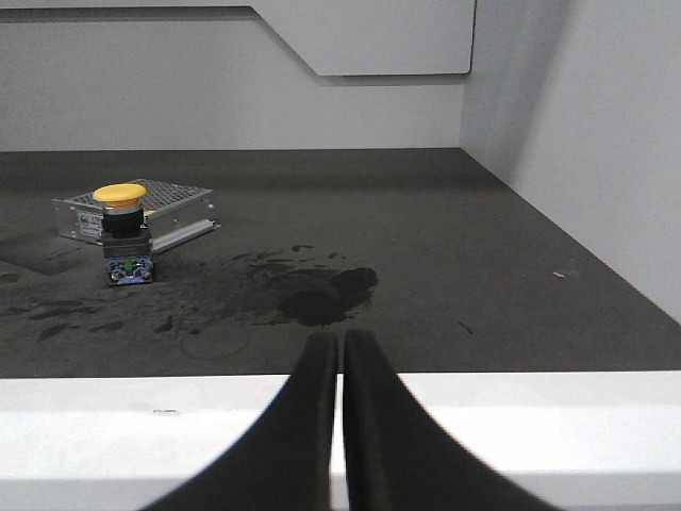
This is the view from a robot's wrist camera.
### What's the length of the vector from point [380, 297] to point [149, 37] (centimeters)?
~73.0 cm.

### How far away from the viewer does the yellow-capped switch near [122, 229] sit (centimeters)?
~41.3 cm.

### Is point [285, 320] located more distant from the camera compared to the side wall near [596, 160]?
No.

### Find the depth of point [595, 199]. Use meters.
~0.481 m.

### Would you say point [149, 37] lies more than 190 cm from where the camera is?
No.

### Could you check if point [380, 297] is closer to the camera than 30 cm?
No.

